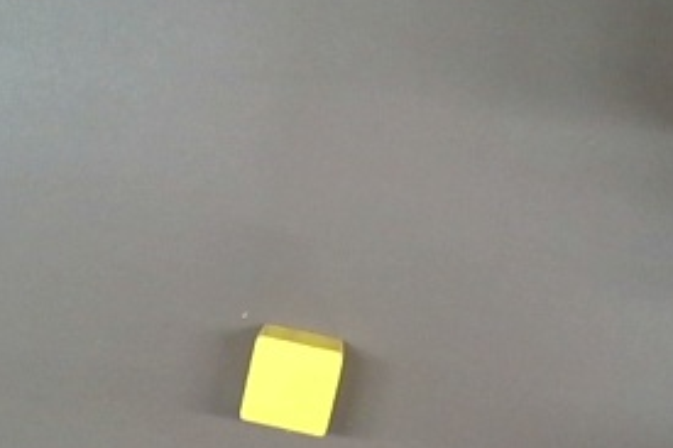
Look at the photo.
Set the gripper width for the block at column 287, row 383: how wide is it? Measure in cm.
5.4 cm.
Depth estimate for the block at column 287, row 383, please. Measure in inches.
20.8 in.
